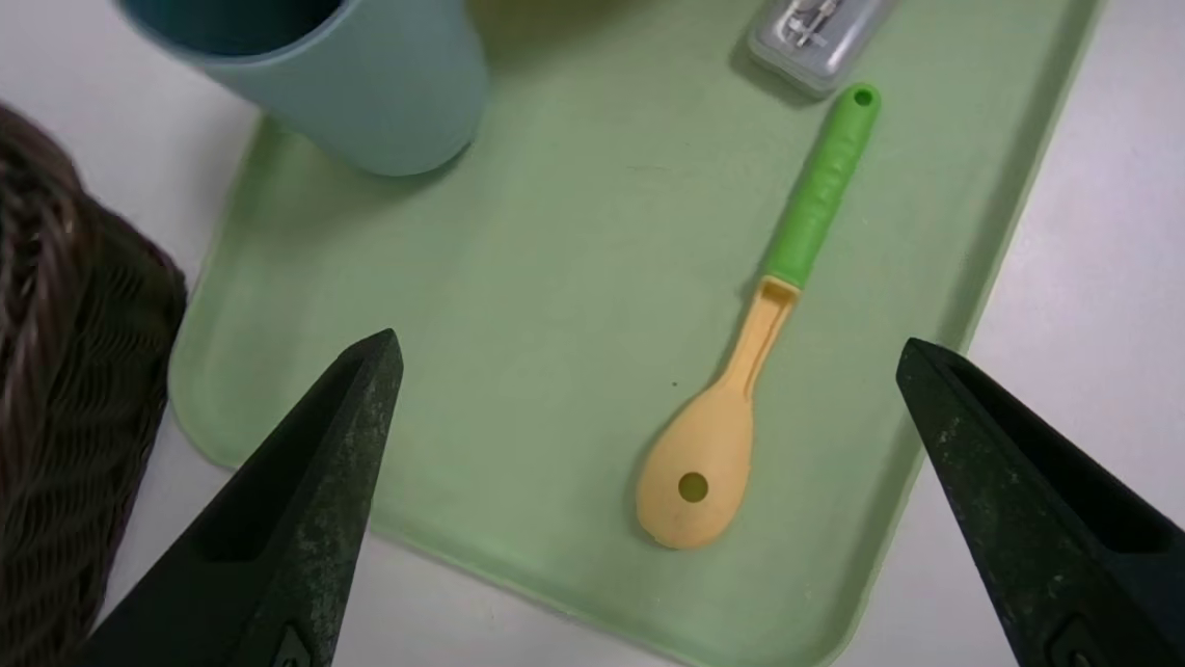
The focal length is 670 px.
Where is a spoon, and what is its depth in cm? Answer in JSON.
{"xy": [698, 465], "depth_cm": 22.2}
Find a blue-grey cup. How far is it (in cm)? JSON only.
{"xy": [366, 69], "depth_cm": 16.9}
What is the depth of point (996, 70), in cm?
23.0
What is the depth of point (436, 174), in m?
0.254
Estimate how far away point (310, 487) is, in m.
0.084
